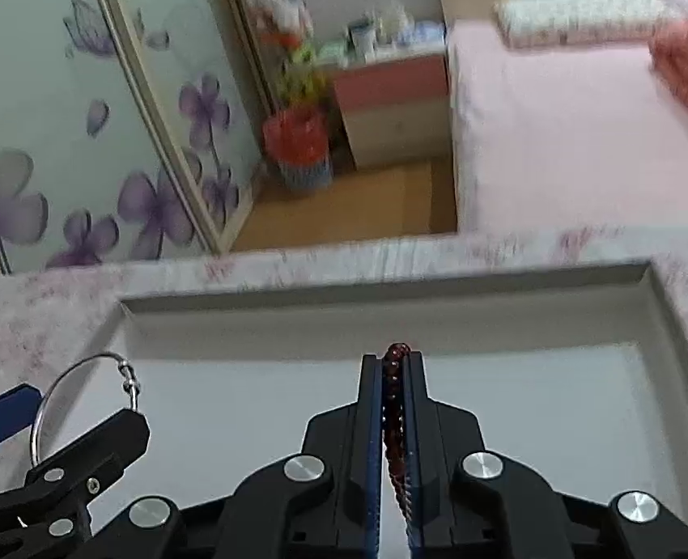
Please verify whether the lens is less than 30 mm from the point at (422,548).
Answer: No
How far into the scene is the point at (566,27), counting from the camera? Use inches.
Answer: 54 in from the camera.
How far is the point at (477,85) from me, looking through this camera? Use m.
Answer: About 1.33 m.
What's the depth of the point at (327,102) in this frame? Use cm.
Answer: About 200 cm from the camera.
